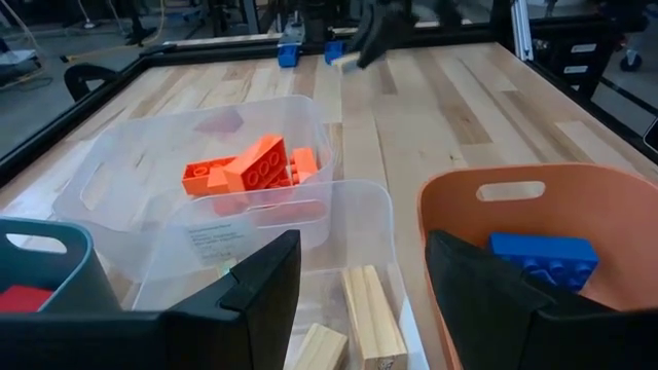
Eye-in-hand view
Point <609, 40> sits 65.0cm from the camera.
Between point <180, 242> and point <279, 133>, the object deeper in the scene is point <279, 133>.
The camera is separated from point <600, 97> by 212.7cm.
